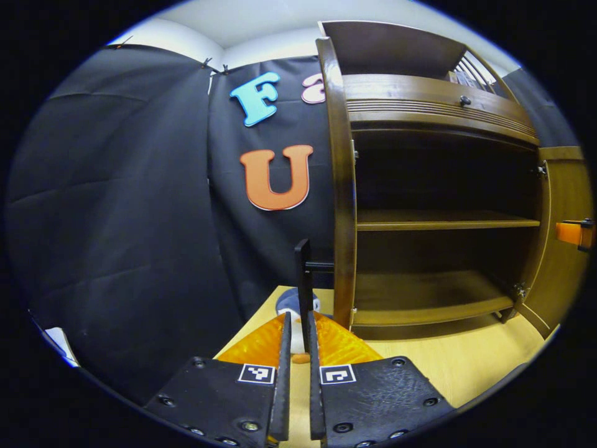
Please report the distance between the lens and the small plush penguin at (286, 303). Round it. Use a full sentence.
The camera is separated from the small plush penguin at (286, 303) by 36 centimetres.
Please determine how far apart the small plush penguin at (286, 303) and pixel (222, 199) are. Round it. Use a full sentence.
The distance of the small plush penguin at (286, 303) from pixel (222, 199) is about 56 centimetres.
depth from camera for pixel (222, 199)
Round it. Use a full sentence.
Looking through the camera, pixel (222, 199) is about 76 centimetres away.
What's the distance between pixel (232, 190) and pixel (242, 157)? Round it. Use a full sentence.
As the crow flies, pixel (232, 190) to pixel (242, 157) is 16 centimetres.
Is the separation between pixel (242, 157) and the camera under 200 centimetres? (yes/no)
Yes
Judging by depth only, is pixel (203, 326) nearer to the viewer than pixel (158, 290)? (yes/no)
No
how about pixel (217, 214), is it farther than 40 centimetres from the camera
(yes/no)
Yes
